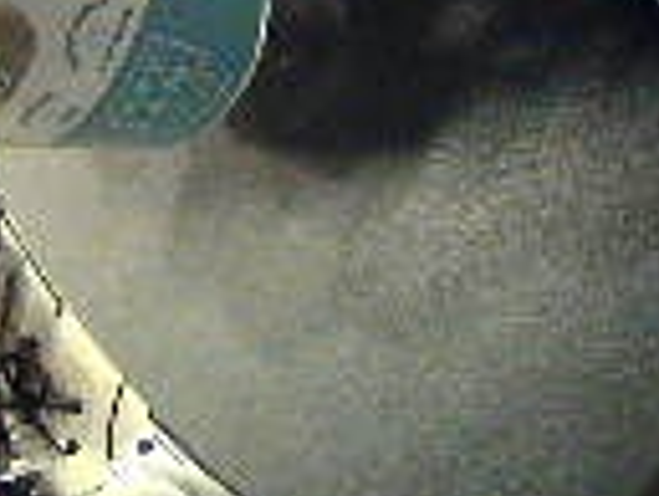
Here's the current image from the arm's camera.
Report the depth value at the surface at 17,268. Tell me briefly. The surface at 17,268 is at a depth of 165.9 centimeters.
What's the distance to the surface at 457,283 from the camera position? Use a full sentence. The surface at 457,283 has a depth from the camera of 11.6 centimeters.
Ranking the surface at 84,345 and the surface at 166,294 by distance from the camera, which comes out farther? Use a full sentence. As for the surface at 84,345 and the surface at 166,294, the farther away is the surface at 84,345.
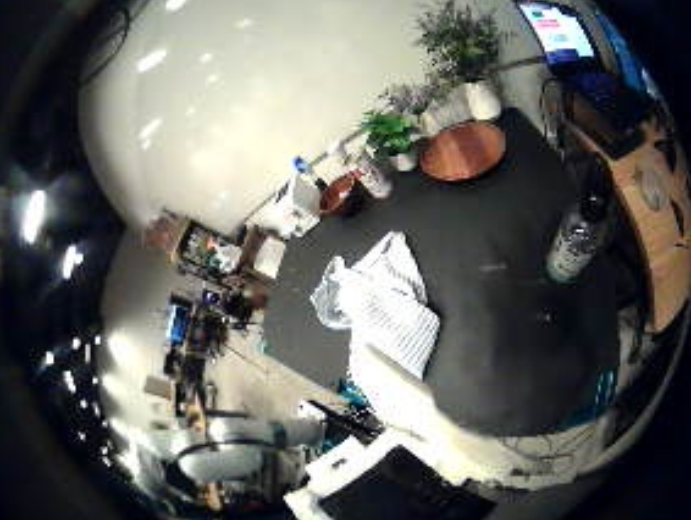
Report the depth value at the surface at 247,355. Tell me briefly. The surface at 247,355 is at a depth of 247.9 centimeters.
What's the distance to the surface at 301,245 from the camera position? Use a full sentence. The surface at 301,245 has a depth from the camera of 87.4 centimeters.
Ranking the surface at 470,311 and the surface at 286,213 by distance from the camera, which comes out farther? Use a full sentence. As for the surface at 470,311 and the surface at 286,213, the farther away is the surface at 286,213.
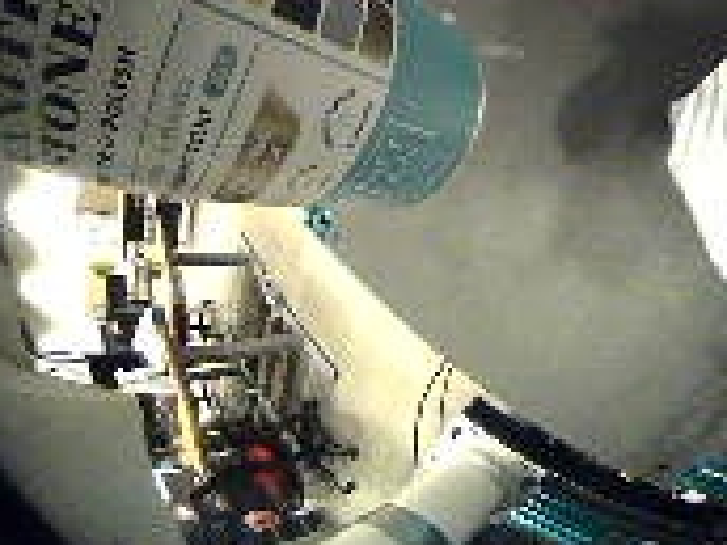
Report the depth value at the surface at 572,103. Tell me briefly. The surface at 572,103 is at a depth of 18.2 centimeters.
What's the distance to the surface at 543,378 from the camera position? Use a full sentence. The surface at 543,378 has a depth from the camera of 25.2 centimeters.
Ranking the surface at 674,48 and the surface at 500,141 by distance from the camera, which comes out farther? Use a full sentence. As for the surface at 674,48 and the surface at 500,141, the farther away is the surface at 500,141.
